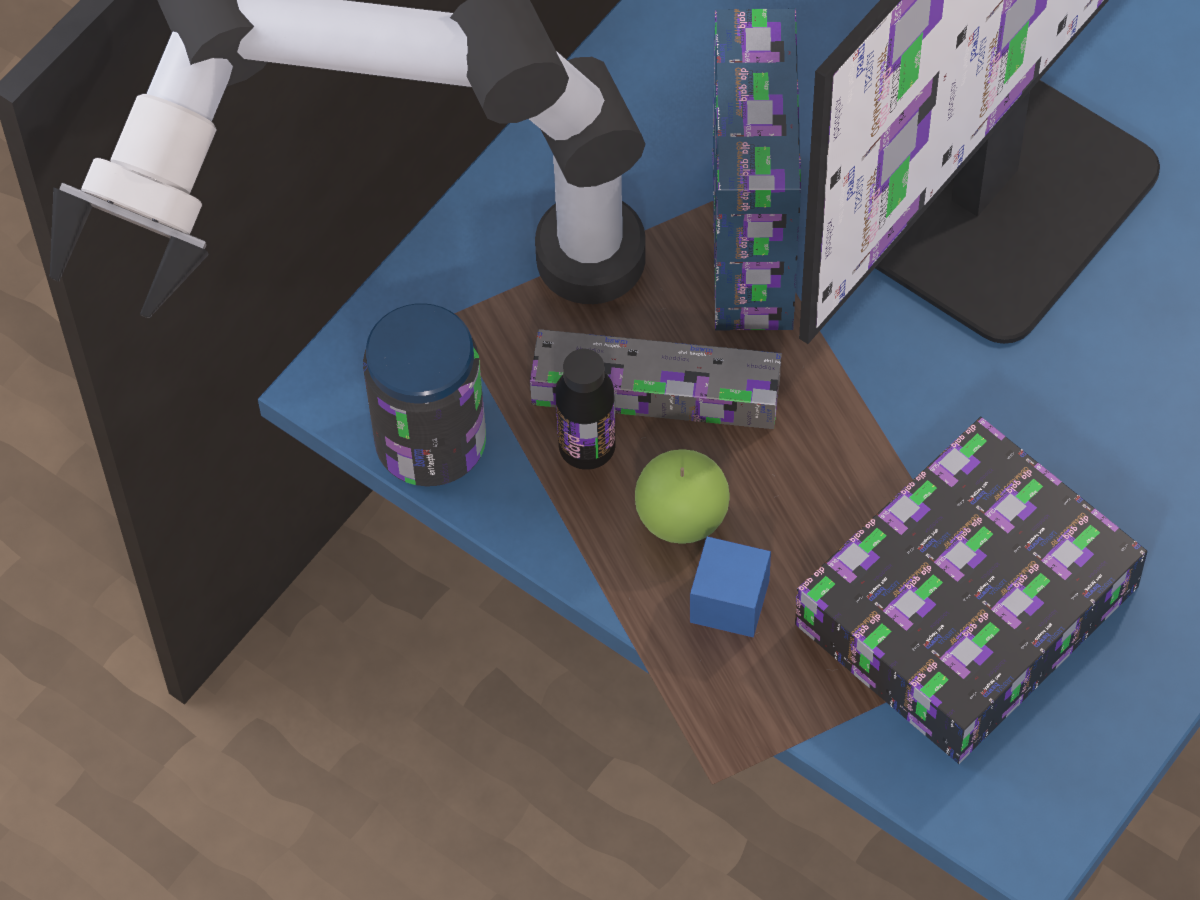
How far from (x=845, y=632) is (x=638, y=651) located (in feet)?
0.52

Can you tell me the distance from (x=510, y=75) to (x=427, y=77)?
7.7cm

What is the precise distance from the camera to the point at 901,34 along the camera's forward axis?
91.43 inches

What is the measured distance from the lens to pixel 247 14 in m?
2.50

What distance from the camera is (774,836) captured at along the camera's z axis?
10.985ft

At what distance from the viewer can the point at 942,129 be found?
8.246 ft

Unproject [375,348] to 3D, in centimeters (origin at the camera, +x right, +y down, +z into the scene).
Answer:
(-16.2, -7.3, 255.4)

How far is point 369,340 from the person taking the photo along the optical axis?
2.56m

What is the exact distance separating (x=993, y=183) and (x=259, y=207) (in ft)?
2.08

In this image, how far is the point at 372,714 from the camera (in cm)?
341.8

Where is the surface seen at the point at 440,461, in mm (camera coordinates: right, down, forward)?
(-118, 9, 2618)

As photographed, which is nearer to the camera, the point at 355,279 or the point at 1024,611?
the point at 1024,611

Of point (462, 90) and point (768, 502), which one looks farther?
point (462, 90)

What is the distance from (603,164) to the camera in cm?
257.4

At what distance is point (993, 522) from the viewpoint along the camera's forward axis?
256.4 cm

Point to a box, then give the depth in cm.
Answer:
[668, 378], 265.2 cm

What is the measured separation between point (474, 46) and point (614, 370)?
0.32 metres

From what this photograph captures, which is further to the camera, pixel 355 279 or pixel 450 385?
pixel 355 279
